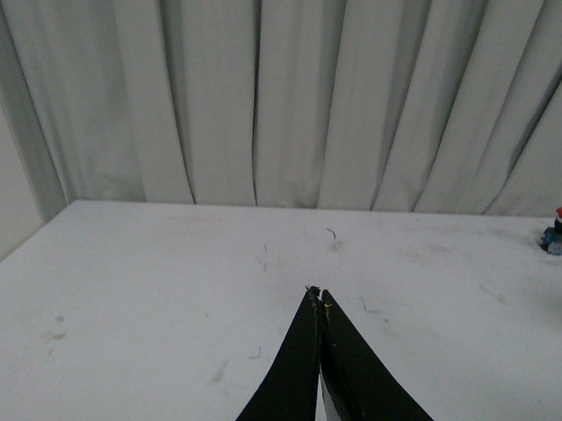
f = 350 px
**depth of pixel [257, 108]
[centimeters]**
I'd estimate 57.2 centimeters.

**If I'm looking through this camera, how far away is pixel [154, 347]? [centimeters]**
Estimated at 40.1 centimeters.

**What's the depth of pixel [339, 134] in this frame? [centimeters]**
58.3 centimeters, roughly.

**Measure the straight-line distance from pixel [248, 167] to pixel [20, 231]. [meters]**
Around 0.391 meters.

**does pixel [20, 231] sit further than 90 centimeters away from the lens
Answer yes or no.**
no

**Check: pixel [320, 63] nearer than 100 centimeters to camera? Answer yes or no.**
yes

